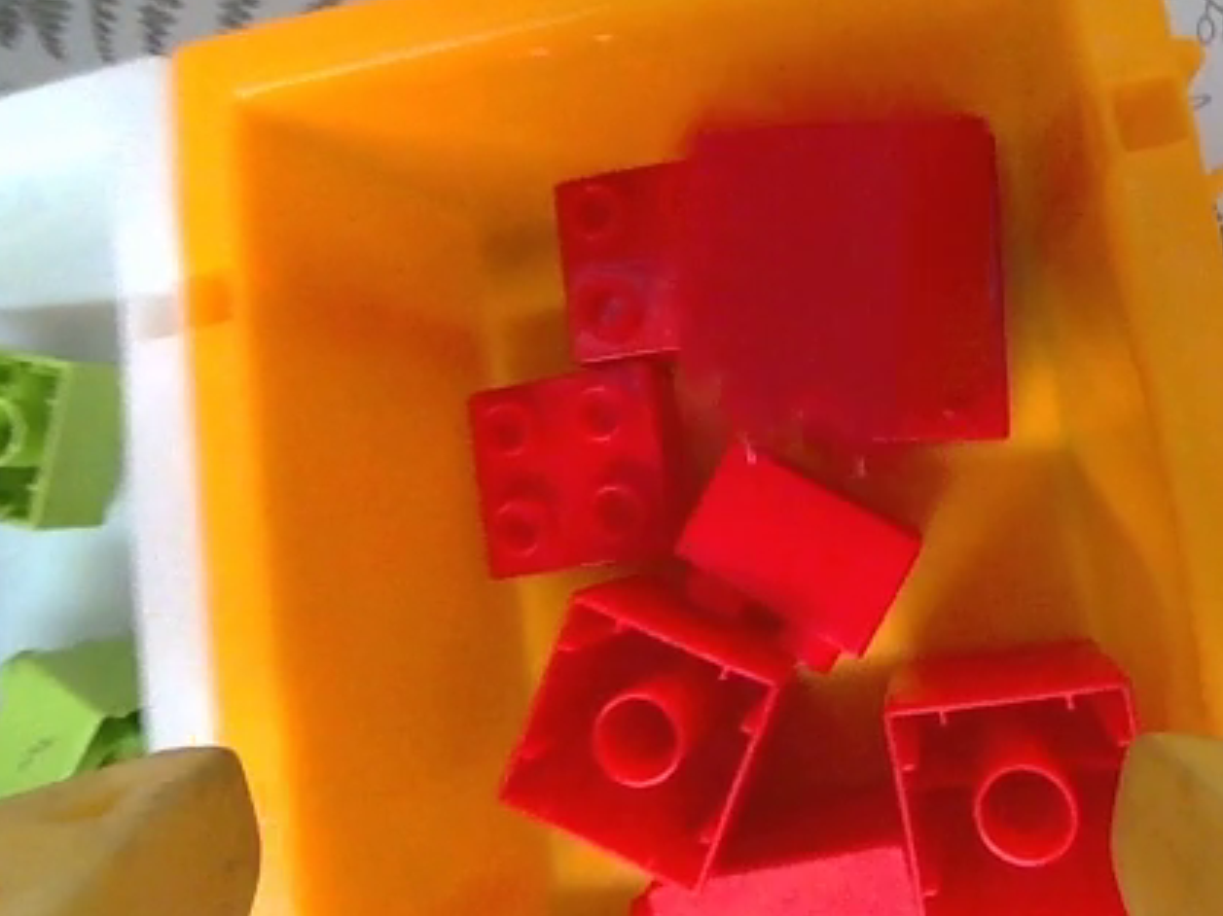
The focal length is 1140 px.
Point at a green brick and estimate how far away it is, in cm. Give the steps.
Pixel: (16, 436)
Edges: (4, 520), (33, 353)
Apparent size = √((33 − 4)² + (520 − 353)²) = 169 px
Real size ≈ 3.1 cm
Distance from the camera = focal length × real size / apparent size = 1140 × 3.1 / 169 = 20.9 cm
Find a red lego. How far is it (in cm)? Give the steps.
Pixel: (658, 695)
Edges: (596, 845), (694, 610)
Apparent size = √((694 − 596)² + (845 − 610)²) = 255 px
Real size ≈ 3.4 cm
Distance from the camera = focal length × real size / apparent size = 1140 × 3.4 / 255 = 15.2 cm
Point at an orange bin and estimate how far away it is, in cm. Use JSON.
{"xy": [380, 144], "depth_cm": 15.8}
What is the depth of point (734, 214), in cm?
15.7
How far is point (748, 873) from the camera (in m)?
0.16
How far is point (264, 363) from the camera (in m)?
0.14
